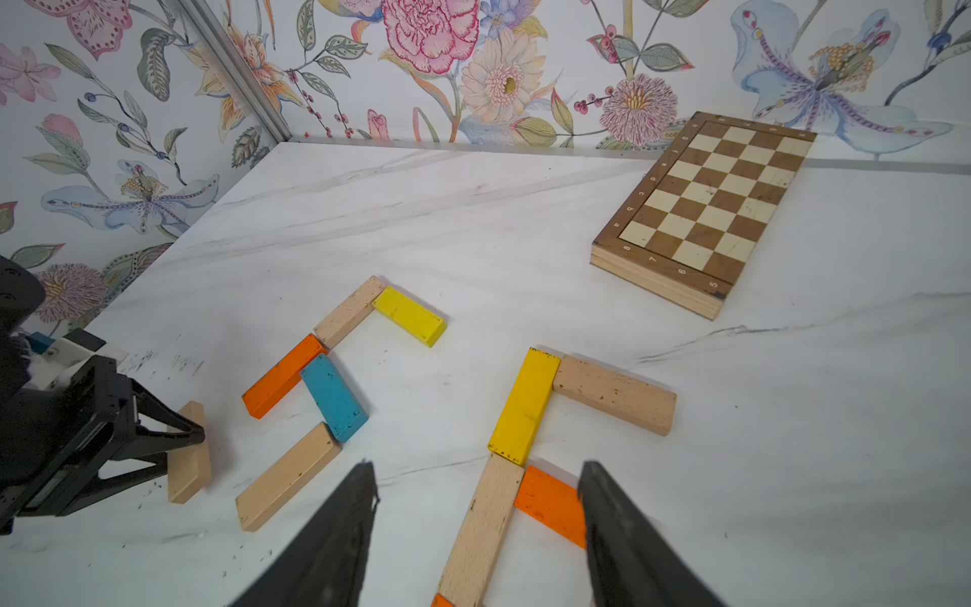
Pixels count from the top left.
the yellow block seen at (521, 418) length estimate:
8.9 centimetres.
the chequered board vs the yellow block seen at (521, 418) nearer:
The yellow block.
the beige block seen at (635, 401) distance from viewpoint:
26.6 centimetres.
width of the yellow block seen at (521, 418) in scene:
3.1 centimetres.
required jaw opening for the beige block seen at (635, 401):
3.2 centimetres.
